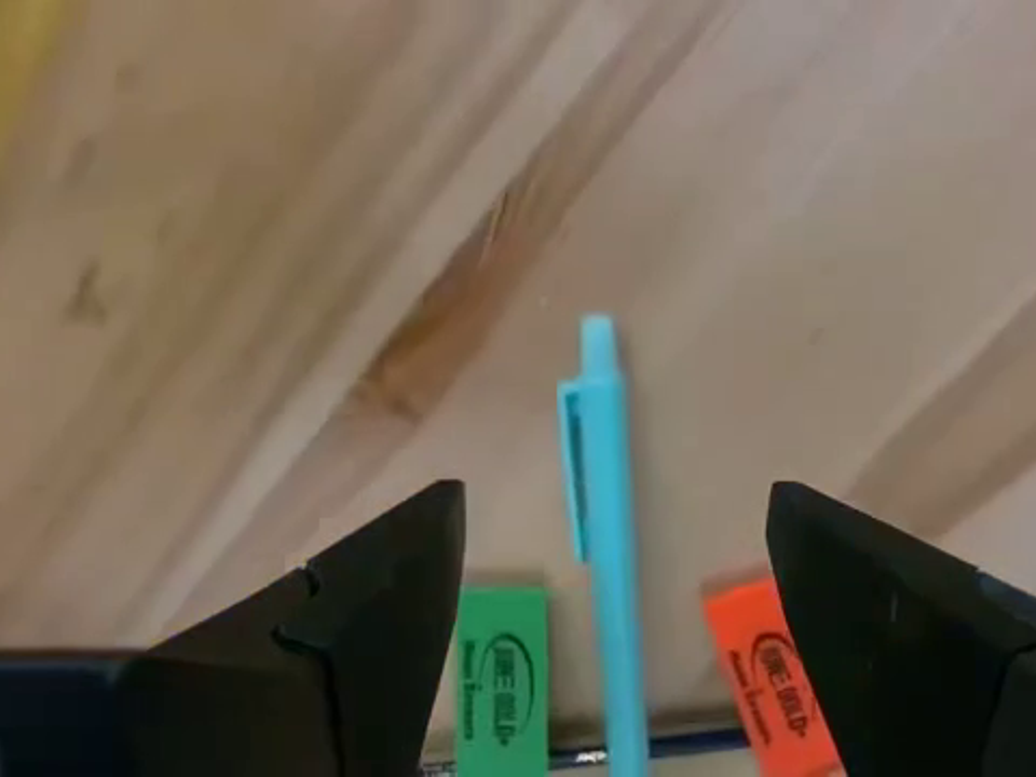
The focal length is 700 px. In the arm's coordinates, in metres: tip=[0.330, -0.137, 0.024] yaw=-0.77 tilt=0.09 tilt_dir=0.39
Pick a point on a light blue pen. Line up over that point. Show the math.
Light blue pen: pixel (592, 402)
Going straight down, the gripper lands at: (607, 437)
Gap right in the image ≈ -0.003 m
Gap up in the image ≈ 0.008 m
Image right, in the arm's axes = (cos(yaw), sin(yaw)) = (cos(-0.77), sin(-0.77)) = (0.718, -0.696)
Image up, in the arm's axes = (-sin(yaw), cos(yaw)) = (0.696, 0.718)
Move = gap right · image right + gap up · image up = -0.003 · (0.718, -0.696) + 0.008 · (0.696, 0.718) = (0.003, 0.008) m
Target = tip + move = (0.330, -0.137) + (0.003, 0.008) = (0.333, -0.129) m
Length of the move = √(0.003² + 0.008²) = 0.009 m
Lined up before moving (within 0.02 m)? 0.009 < 0.02, so yes
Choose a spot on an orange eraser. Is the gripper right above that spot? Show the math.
Orange eraser: pixel (760, 659)
Going straight down, the gripper lands at: (607, 437)
Gap right in the image ≈ 0.036 m
Gap up in the image ≈ -0.054 m
Image right, in the arm's axes = (cos(yaw), sin(yaw)) = (cos(-0.77), sin(-0.77)) = (0.718, -0.696)
Image up, in the arm's axes = (-sin(yaw), cos(yaw)) = (0.696, 0.718)
Move = gap right · image right + gap up · image up = 0.036 · (0.718, -0.696) + (-0.054) · (0.696, 0.718) = (-0.012, -0.064) m
Target = tip + move = (0.330, -0.137) + (-0.012, -0.064) = (0.318, -0.201) m
Length of the move = √((-0.012)² + (-0.064)²) = 0.065 m
Lined up (within 0.02 m)? 0.065 ≥ 0.02, so no
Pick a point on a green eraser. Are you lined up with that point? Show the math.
Green eraser: pixel (501, 624)
Going straight down, the gripper lands at: (607, 437)
Gap right in the image ≈ -0.023 m
Gap up in the image ≈ -0.045 m
Image right, in the arm's axes = (cos(yaw), sin(yaw)) = (cos(-0.77), sin(-0.77)) = (0.718, -0.696)
Image up, in the arm's axes = (-sin(yaw), cos(yaw)) = (0.696, 0.718)
Move = gap right · image right + gap up · image up = -0.023 · (0.718, -0.696) + (-0.045) · (0.696, 0.718) = (-0.048, -0.016) m
Target = tip + move = (0.330, -0.137) + (-0.048, -0.016) = (0.282, -0.153) m
Length of the move = √((-0.048)² + (-0.016)²) = 0.051 m
Lined up (within 0.02 m)? 0.051 ≥ 0.02, so no
